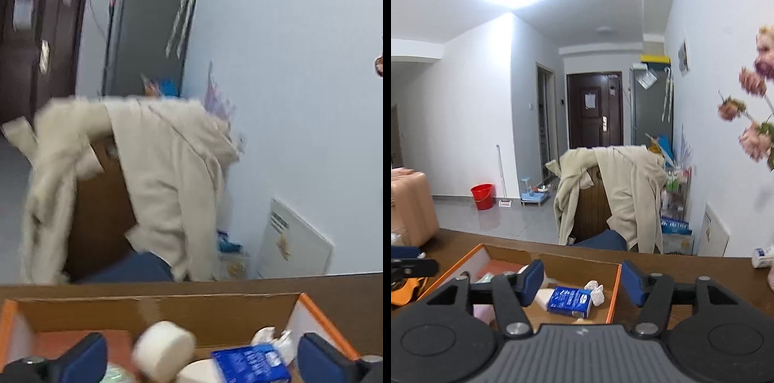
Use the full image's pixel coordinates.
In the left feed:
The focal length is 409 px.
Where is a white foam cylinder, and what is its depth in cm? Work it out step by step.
Position in the image: (165, 355)
Endpoints: (142, 373), (184, 327)
Size in pixels = sqrt((184 - 142)^2 + (373 - 327)^2) = 62 px
Real size: about 6.1 cm
Depth = focal length * real size / size in pixels = 409 * 6.1 / 62 = 40.2 cm
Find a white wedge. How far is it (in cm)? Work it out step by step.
Position in the image: (200, 377)
Endpoints: (180, 372), (223, 382)
Size in pixels = sqrt((223 - 180)^2 + (382 - 372)^2) = 44 px
Real size: about 4.4 cm
Depth = focal length * real size / size in pixels = 409 * 4.4 / 44 = 40.9 cm
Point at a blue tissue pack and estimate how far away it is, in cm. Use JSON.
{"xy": [249, 372], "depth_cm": 39.9}
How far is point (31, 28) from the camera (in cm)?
368.9
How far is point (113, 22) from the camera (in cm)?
251.8
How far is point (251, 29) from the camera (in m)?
1.74
